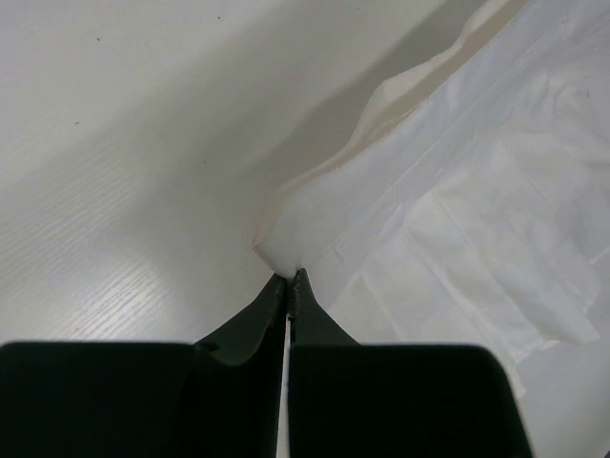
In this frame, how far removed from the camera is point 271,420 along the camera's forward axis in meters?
0.06

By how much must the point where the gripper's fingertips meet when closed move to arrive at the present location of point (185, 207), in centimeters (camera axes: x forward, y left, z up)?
(12.1, 8.0, 3.5)

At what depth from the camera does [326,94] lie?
0.968ft

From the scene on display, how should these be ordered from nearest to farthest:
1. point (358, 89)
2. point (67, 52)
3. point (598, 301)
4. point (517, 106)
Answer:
point (67, 52) < point (358, 89) < point (517, 106) < point (598, 301)

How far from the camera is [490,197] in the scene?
335 mm

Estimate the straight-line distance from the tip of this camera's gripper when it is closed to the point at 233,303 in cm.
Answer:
14.9

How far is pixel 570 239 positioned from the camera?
1.194 ft

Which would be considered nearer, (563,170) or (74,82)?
(74,82)

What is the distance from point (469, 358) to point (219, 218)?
25.7 centimetres

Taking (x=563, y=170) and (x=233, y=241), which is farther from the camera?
(x=563, y=170)

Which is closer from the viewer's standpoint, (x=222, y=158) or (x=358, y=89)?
(x=222, y=158)

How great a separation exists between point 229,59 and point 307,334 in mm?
247

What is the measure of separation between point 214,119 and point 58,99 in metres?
0.10

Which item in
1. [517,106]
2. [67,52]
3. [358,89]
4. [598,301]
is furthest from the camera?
[598,301]

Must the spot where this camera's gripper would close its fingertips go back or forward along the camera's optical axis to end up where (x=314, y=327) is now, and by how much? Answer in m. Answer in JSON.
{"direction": "back", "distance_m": 0.062}

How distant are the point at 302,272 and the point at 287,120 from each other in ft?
0.59

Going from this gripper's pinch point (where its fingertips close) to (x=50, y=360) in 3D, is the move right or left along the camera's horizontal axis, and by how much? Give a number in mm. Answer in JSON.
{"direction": "left", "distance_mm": 17}

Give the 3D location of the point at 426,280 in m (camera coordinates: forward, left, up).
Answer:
(0.325, -0.106, -0.041)

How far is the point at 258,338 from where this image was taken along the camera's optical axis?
0.263 feet

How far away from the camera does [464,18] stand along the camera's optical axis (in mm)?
326

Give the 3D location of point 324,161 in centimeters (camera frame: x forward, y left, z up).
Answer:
(29.7, -1.5, 5.6)

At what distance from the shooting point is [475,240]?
0.33 meters

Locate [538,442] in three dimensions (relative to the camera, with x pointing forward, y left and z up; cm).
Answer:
(38.7, -24.4, -21.9)

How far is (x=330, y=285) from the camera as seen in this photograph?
30.2 cm

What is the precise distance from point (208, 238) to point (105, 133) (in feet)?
0.33

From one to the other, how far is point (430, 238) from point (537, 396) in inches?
8.58

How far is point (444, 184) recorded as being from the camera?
12.77 inches
